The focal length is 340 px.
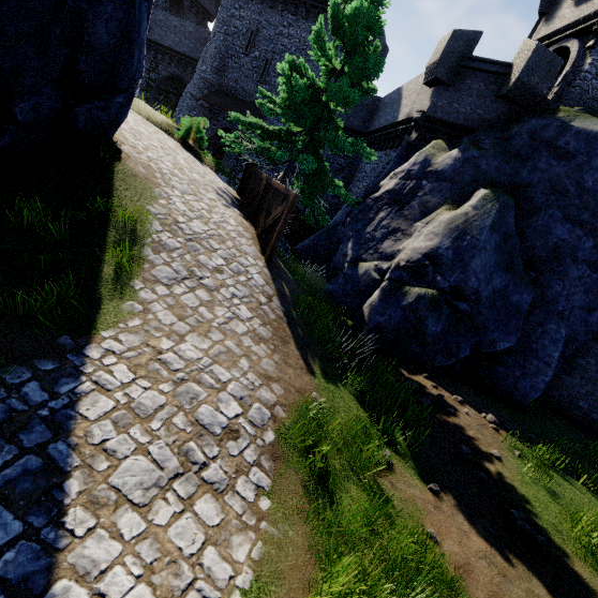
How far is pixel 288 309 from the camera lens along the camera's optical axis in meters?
8.26

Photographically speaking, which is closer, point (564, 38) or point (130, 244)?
point (130, 244)

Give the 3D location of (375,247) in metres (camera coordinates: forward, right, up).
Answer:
(12.86, 2.89, 1.94)

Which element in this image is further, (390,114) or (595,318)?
(390,114)

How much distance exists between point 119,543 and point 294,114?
40.8 ft

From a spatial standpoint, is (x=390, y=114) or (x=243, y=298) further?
(x=390, y=114)

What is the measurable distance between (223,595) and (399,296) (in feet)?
30.9

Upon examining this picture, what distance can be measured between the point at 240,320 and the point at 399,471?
3.88 metres

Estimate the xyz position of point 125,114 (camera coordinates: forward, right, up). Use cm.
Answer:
(802, -394, 421)

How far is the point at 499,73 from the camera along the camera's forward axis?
13749 millimetres

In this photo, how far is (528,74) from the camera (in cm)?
1289

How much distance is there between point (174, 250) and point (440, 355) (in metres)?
8.14

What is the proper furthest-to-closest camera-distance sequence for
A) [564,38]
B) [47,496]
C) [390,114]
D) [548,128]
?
[390,114], [564,38], [548,128], [47,496]

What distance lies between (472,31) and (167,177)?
14.1m

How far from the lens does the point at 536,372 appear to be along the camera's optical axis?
438 inches

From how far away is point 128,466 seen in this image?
366 centimetres

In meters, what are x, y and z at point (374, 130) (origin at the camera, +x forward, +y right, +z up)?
(22.88, 5.04, 11.19)

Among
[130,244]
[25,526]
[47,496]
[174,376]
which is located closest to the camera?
[25,526]

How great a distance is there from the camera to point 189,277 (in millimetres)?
6964

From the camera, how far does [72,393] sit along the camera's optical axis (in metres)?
4.13

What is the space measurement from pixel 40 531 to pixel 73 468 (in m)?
0.60

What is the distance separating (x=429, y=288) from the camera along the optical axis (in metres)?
10.8

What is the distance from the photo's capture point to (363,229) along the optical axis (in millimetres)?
13603
